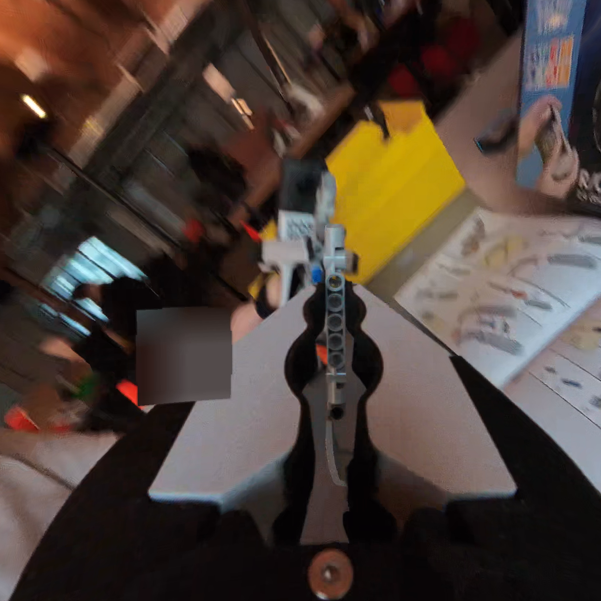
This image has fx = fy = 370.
camera to the spot at column 83, row 302 distance pls
[millimeters]
Answer:
4529 millimeters
closer one? the spot at column 431, row 423 / the spot at column 420, row 67
Answer:
The spot at column 431, row 423
How much distance separates the camera from the spot at column 370, row 302 (millimeters)?
Answer:
115 millimeters
How far is the spot at column 376, row 390 from me, looking through this camera (millimeters)?
Answer:
82 millimeters
